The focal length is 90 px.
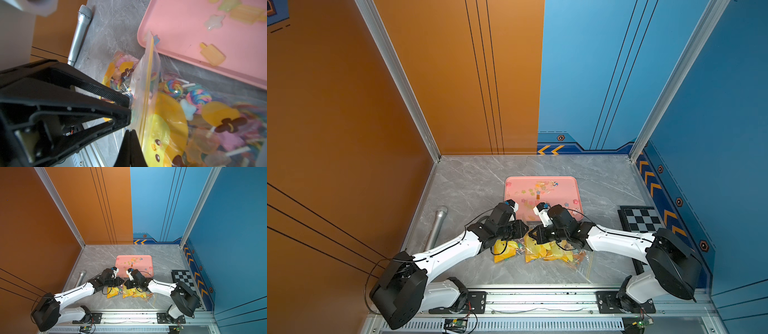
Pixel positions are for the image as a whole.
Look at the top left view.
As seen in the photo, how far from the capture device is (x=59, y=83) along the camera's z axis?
0.305 feet

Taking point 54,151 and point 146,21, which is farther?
point 146,21

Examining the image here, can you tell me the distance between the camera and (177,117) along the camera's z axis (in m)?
0.112

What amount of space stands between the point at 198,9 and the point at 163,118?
0.165 m

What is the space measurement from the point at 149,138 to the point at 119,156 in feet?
0.250

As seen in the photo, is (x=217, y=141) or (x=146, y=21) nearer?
(x=217, y=141)

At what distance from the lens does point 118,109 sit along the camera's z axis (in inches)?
3.04

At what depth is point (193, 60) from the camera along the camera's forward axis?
14.2cm

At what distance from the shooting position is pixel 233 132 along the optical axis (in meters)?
0.083

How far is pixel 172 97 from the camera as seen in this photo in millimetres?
126

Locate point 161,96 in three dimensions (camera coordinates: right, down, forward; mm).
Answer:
(44, 20, 134)

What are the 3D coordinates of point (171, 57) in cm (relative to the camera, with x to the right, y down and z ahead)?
(6.9, -3.8, 15.7)

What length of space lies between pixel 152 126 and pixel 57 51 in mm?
575

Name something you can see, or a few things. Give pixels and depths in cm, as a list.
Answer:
- candies (173, 86): 13.1 cm
- silver microphone (80, 33): 37.6 cm

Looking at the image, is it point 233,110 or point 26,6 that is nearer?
point 26,6

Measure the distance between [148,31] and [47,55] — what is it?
525 mm

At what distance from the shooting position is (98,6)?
0.359 meters

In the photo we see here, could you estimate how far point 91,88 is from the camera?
97mm
